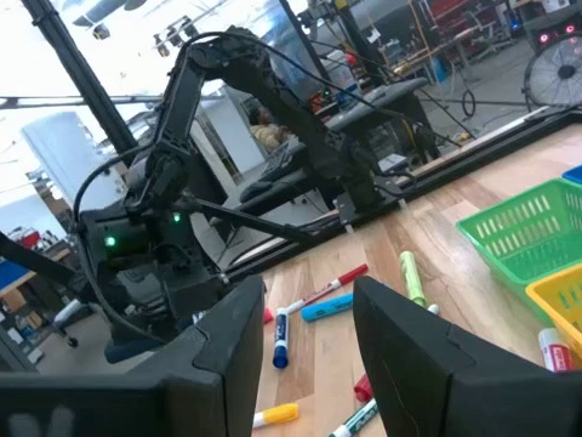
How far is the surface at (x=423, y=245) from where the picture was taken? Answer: 55.5 cm
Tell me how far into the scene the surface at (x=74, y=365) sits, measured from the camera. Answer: 320.7 cm
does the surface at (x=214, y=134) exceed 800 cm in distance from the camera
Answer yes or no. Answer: no
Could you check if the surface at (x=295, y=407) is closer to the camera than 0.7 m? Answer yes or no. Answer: yes
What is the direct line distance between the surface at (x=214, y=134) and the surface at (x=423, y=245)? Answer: 404.4 cm
